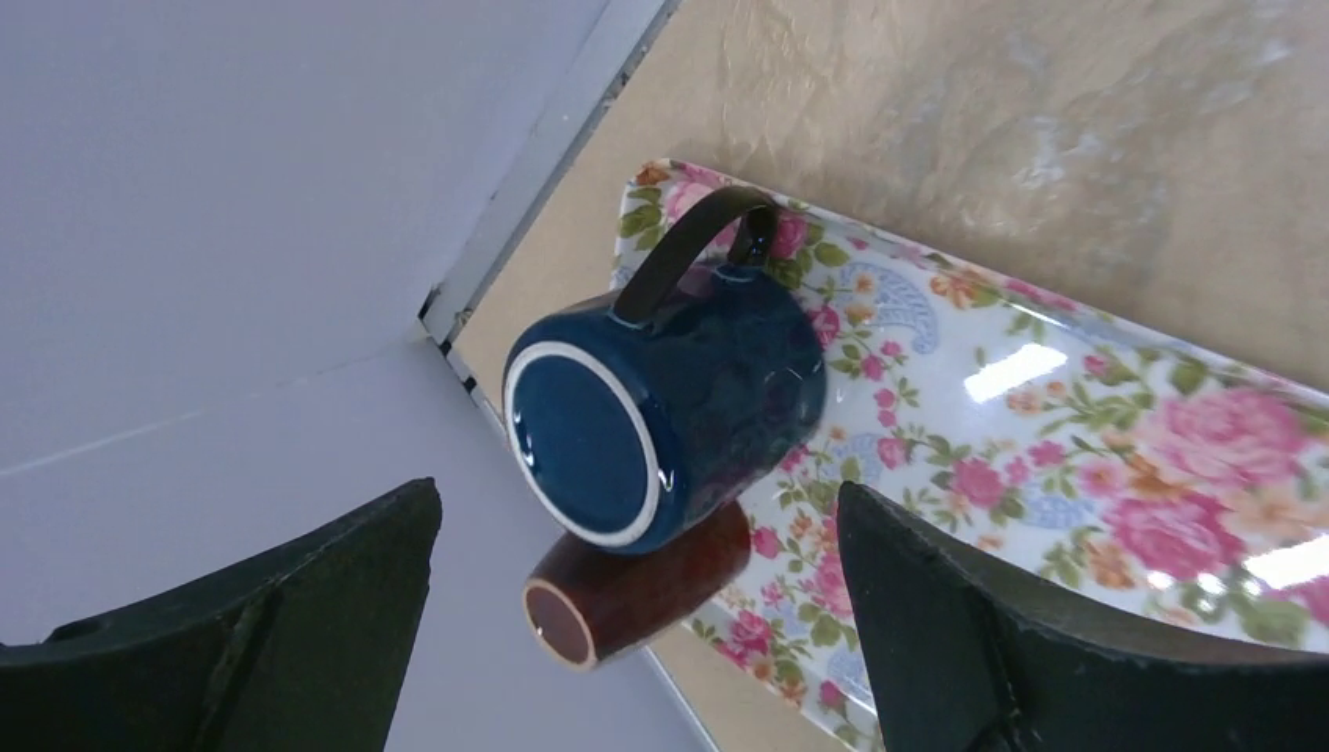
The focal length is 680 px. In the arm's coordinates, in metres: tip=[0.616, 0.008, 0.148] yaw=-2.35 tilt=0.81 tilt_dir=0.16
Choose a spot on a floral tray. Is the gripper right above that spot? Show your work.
Floral tray: pixel (1097, 472)
Where the gripper would land: (872, 348)
Error right in the image ≈ 0.075 m
Error up in the image ≈ -0.023 m
Image right, in the arm's axes = (cos(yaw), sin(yaw)) = (cos(-2.35), sin(-2.35)) = (-0.703, -0.711)
Image up, in the arm's axes = (-sin(yaw), cos(yaw)) = (0.711, -0.703)
Move = error right × image right + error up × image up = 0.075 × (-0.703, -0.711) + (-0.023) × (0.711, -0.703) = (-0.069, -0.037) m
Goal = tip + move = (0.616, 0.008) + (-0.069, -0.037) = (0.547, -0.029) m
Distance to move = √((-0.069)² + (-0.037)²) = 0.078 m
Lined up (within 0.02 m)? 0.078 ≥ 0.02, so no
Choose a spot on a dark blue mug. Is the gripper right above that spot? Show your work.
Dark blue mug: pixel (691, 408)
Where the gripper would land: (872, 348)
Error right in the image ≈ -0.025 m
Error up in the image ≈ -0.007 m
Image right, in the arm's axes = (cos(yaw), sin(yaw)) = (cos(-2.35), sin(-2.35)) = (-0.703, -0.711)
Image up, in the arm's axes = (-sin(yaw), cos(yaw)) = (0.711, -0.703)
Move = error right × image right + error up × image up = -0.025 × (-0.703, -0.711) + (-0.007) × (0.711, -0.703) = (0.013, 0.023) m
Goal = tip + move = (0.616, 0.008) + (0.013, 0.023) = (0.629, 0.031) m
Distance to move = √(0.013² + 0.023²) = 0.026 m
Lined up (within 0.02 m)? 0.026 ≥ 0.02, so no
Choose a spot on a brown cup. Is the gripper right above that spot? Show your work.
Brown cup: pixel (635, 596)
Where the gripper would land: (872, 348)
Error right in the image ≈ -0.055 m
Error up in the image ≈ -0.098 m
Image right, in the arm's axes = (cos(yaw), sin(yaw)) = (cos(-2.35), sin(-2.35)) = (-0.703, -0.711)
Image up, in the arm's axes = (-sin(yaw), cos(yaw)) = (0.711, -0.703)
Move = error right × image right + error up × image up = -0.055 × (-0.703, -0.711) + (-0.098) × (0.711, -0.703) = (-0.031, 0.108) m
Goal = tip + move = (0.616, 0.008) + (-0.031, 0.108) = (0.585, 0.116) m
Distance to move = √((-0.031)² + 0.108²) = 0.112 m
Lined up (within 0.02 m)? 0.112 ≥ 0.02, so no
